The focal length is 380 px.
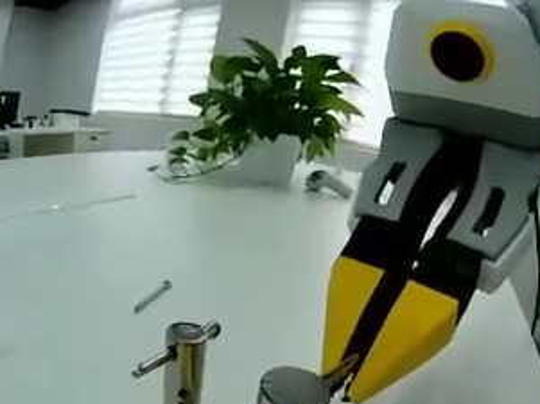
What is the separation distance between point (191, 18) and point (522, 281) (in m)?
3.386

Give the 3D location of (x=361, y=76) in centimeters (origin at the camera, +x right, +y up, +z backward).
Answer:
(61.2, 87.8, -245.9)

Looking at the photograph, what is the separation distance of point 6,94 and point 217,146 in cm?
332.7

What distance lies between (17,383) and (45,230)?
0.260 metres

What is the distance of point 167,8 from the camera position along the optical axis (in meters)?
3.341

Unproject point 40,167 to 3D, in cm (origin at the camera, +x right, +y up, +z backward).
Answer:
(-53.5, 10.5, -77.9)

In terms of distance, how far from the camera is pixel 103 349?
189 mm

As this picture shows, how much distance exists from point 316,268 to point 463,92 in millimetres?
274

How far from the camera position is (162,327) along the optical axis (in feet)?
0.737

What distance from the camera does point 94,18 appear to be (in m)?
3.917

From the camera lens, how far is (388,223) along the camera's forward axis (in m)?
0.146

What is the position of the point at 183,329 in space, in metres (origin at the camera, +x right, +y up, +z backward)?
(-0.028, -0.040, -0.114)

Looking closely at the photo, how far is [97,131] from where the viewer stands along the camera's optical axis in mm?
3097

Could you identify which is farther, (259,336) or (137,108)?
(137,108)

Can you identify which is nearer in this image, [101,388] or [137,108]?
[101,388]

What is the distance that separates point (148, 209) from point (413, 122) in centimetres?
42.1

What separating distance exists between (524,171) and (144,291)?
25.7 cm

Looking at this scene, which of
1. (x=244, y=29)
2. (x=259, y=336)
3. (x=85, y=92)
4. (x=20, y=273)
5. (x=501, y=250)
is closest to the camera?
(x=501, y=250)

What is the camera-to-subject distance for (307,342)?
0.779ft

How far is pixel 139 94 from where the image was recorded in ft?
11.645

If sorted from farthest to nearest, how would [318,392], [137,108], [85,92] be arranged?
[85,92], [137,108], [318,392]

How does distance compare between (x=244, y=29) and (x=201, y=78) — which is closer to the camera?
(x=244, y=29)

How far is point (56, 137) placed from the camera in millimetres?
3121
